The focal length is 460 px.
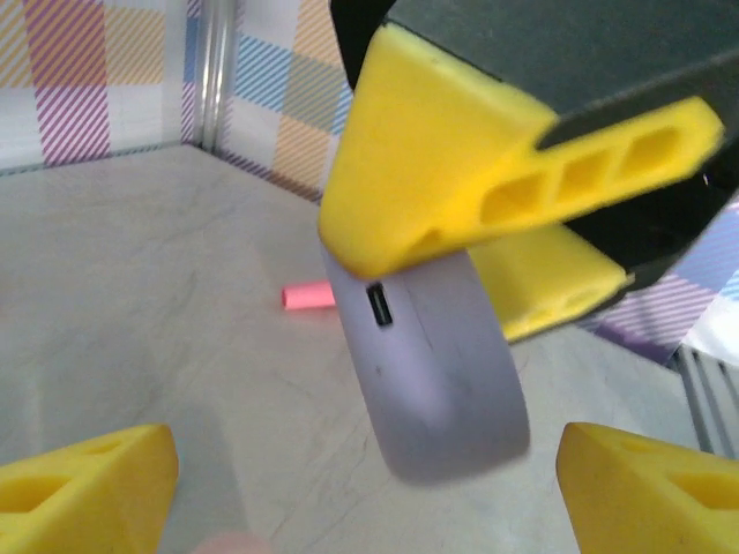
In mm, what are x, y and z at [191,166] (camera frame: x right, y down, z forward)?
(-231, -151, 608)

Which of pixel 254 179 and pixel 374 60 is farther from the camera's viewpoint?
pixel 254 179

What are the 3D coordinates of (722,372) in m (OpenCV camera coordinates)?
(0.417, 0.109, 0.520)

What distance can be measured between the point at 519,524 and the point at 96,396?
276 mm

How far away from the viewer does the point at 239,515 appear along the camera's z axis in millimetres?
242

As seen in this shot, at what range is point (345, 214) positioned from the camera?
0.255 feet

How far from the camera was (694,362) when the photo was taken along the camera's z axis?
0.524 m

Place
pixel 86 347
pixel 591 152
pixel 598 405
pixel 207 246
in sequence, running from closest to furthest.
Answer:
1. pixel 591 152
2. pixel 86 347
3. pixel 598 405
4. pixel 207 246

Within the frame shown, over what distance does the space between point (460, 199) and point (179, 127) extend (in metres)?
0.724

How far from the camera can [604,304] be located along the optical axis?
0.124 meters

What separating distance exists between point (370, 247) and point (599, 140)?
0.037 meters

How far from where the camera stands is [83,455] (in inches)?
2.95

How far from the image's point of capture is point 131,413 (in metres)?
0.275

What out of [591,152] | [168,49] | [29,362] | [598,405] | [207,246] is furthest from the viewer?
[168,49]

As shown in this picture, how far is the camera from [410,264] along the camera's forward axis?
0.248ft

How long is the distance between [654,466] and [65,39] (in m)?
0.631

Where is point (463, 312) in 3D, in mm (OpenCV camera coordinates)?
(16, 5, 73)

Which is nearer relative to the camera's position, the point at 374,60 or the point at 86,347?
the point at 374,60

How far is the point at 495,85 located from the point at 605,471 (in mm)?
64

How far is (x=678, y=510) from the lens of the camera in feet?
0.190

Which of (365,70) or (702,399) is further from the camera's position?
(702,399)

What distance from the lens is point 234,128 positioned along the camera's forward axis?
2.367 feet
